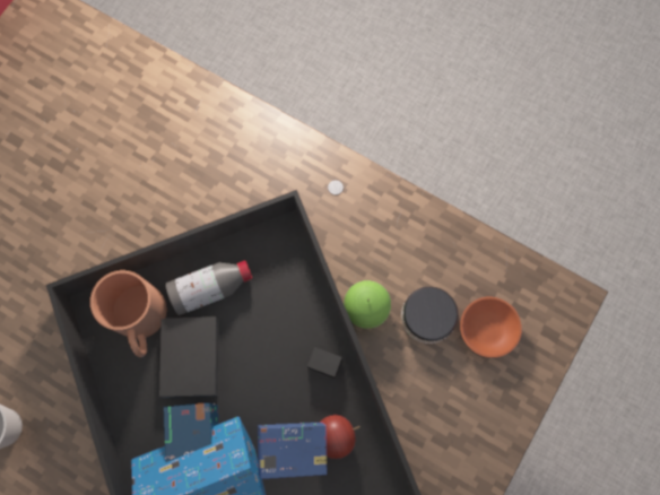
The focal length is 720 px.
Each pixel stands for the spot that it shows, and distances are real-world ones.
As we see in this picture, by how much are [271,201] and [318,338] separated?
0.731 ft

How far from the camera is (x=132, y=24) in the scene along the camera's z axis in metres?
1.955

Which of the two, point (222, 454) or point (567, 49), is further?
point (567, 49)

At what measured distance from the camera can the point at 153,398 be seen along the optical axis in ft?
3.597

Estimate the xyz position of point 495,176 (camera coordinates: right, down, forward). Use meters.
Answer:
(0.421, -0.179, 1.832)

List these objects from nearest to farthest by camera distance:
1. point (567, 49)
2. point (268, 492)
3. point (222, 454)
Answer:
1. point (222, 454)
2. point (268, 492)
3. point (567, 49)

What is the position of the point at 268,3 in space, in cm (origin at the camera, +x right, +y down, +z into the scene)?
(-16.7, -66.2, 196.5)

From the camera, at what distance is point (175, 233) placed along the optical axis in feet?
3.820

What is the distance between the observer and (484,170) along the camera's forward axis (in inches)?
72.32

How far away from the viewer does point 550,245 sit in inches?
70.26

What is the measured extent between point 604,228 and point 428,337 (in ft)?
2.980

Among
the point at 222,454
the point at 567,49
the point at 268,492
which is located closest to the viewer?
the point at 222,454

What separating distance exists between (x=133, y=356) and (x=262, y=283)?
0.748 ft

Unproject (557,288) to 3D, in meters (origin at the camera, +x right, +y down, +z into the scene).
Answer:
(0.358, 0.065, 1.133)

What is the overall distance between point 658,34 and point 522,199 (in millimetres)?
604

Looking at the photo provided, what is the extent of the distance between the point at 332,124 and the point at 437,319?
907 millimetres

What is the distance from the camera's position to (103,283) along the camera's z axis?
1.050 m

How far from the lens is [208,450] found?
999 mm

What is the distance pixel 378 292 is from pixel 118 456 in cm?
45.7

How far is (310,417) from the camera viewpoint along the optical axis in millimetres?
1086

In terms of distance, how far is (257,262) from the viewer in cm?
114.7
